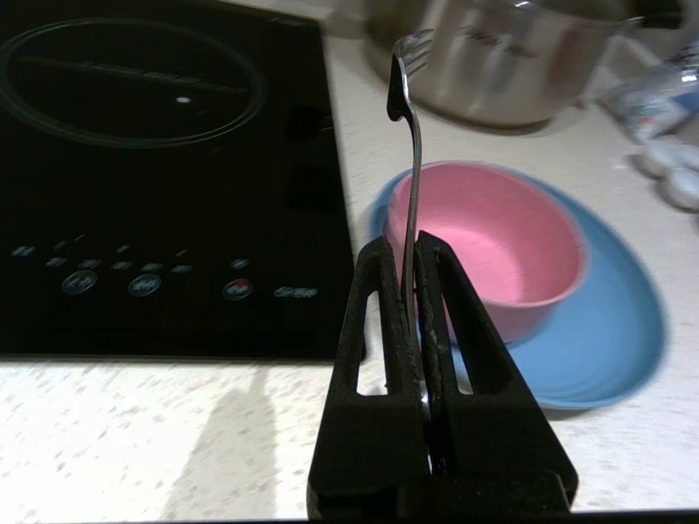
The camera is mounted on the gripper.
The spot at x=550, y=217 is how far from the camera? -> The camera is 294 mm from the spot at x=550, y=217.
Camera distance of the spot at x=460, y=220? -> Approximately 323 mm.
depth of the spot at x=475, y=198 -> Looks like 316 mm.
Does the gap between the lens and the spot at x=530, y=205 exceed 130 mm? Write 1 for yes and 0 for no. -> 1
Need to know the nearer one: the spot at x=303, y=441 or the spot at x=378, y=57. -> Going with the spot at x=303, y=441.
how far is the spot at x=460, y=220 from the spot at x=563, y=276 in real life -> Around 80 mm.
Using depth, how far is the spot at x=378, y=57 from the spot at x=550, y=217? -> Looks like 264 mm.
